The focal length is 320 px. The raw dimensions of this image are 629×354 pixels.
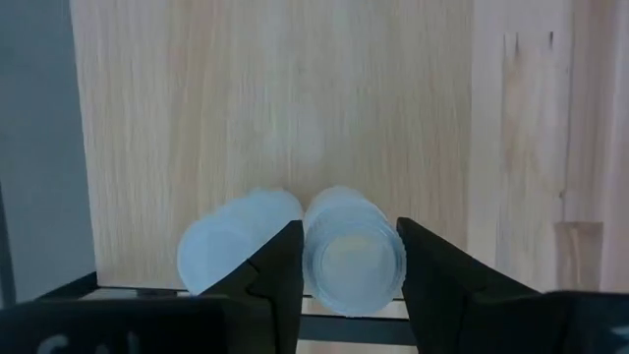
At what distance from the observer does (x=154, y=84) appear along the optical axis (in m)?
0.157

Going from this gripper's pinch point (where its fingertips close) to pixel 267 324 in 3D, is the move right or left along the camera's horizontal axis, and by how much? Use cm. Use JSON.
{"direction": "left", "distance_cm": 1.9}

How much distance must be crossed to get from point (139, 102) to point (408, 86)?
131 millimetres

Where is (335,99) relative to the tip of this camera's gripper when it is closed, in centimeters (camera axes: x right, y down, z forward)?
(-0.2, -5.6, 3.8)

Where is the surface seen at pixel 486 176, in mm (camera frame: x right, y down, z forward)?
(150, -4, 282)

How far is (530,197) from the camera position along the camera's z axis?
279 millimetres

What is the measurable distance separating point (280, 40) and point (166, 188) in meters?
0.092

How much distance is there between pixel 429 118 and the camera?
0.144 m

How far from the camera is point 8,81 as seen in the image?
99.5 centimetres

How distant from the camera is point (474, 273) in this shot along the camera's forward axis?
0.221 ft

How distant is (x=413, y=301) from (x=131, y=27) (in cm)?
17.4

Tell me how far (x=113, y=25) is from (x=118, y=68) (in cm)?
2.1

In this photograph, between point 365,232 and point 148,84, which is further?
point 148,84

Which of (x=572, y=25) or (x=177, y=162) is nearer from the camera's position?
(x=177, y=162)

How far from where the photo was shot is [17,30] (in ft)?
3.190

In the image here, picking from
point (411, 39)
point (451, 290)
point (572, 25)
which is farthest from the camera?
point (572, 25)

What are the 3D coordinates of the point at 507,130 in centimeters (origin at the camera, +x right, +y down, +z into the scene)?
(16.6, -4.4, 27.5)

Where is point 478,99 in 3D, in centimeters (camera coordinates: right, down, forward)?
(14.0, -7.0, 27.6)

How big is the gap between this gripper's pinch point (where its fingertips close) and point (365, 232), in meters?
0.022

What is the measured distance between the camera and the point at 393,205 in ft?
0.489

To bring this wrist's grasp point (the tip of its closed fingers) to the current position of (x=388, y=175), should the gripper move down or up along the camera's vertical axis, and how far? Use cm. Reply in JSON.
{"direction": "up", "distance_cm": 2.1}

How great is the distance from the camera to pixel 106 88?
0.160 meters

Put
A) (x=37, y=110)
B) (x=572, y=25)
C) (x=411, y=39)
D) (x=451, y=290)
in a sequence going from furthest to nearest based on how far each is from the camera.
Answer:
(x=37, y=110) > (x=572, y=25) > (x=411, y=39) > (x=451, y=290)

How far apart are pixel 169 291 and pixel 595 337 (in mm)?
177

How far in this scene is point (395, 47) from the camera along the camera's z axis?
0.142m
